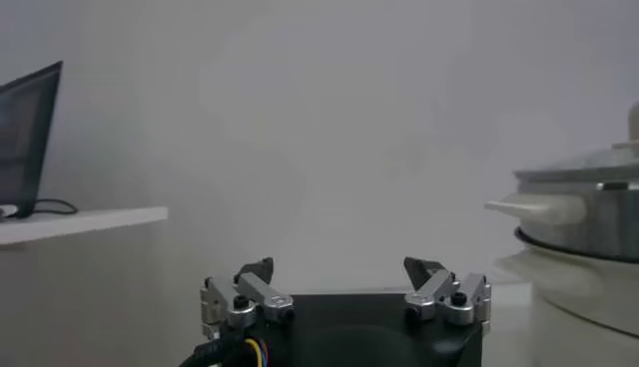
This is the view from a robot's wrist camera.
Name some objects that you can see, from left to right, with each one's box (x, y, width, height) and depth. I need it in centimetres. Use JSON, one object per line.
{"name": "black monitor", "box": [0, 62, 62, 155], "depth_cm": 60.6}
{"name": "white wall shelf", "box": [0, 207, 168, 38], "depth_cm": 32.5}
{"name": "white electric cooking pot", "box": [485, 105, 154, 261], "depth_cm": 26.6}

